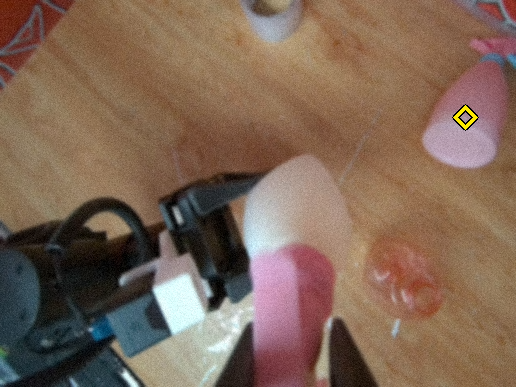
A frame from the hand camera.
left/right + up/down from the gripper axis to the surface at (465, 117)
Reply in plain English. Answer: In the wrist camera view, aligning the jaws with the surface at (465, 117) takes a move of 190 millimeters right and 5 millimeters up.
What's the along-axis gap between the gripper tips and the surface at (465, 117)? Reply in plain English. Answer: The surface at (465, 117) lies ahead of the gripper tips, along the gripper axis, by 249 millimeters.
